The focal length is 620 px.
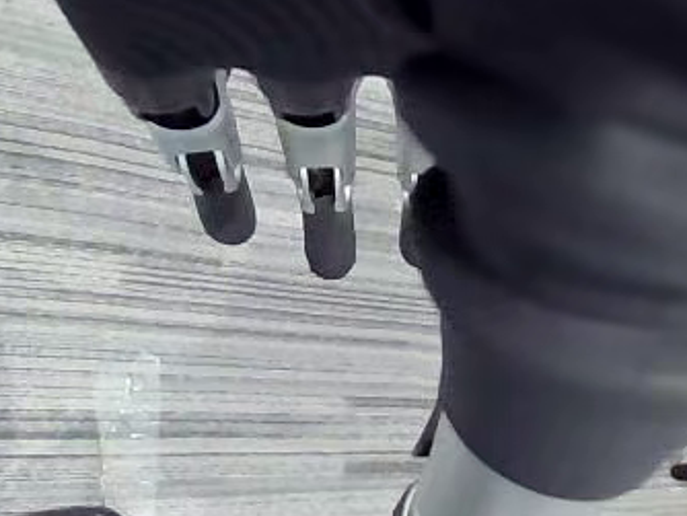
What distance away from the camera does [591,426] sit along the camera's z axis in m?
0.085

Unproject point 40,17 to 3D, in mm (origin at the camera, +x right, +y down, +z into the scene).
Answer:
(-268, -209, 631)

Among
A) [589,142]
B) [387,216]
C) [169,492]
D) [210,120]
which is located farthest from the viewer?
[387,216]

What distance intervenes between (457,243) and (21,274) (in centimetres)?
56.4

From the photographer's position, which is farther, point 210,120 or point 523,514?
point 210,120

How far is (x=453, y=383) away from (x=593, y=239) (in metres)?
0.039

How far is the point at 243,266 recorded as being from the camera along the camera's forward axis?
62.9 centimetres

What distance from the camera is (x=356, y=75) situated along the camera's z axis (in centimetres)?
9.2

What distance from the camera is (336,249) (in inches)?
8.54

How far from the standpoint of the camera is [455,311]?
3.66 inches

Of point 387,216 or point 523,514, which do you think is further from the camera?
point 387,216

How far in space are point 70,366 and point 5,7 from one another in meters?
0.321

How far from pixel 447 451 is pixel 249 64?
2.65 inches

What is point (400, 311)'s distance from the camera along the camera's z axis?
67.4 cm

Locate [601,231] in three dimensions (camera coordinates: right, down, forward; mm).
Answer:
(29, -3, 69)

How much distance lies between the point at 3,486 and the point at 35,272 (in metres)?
0.182

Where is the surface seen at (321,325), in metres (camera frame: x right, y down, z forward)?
(-0.022, 0.071, 0.639)

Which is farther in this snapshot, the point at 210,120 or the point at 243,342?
the point at 243,342

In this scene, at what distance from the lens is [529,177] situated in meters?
0.070

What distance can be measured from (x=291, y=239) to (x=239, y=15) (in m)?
0.570

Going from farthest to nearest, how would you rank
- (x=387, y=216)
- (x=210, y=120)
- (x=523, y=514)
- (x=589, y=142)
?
(x=387, y=216) → (x=210, y=120) → (x=523, y=514) → (x=589, y=142)

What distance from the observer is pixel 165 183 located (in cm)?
62.7

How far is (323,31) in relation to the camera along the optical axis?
3.31 inches
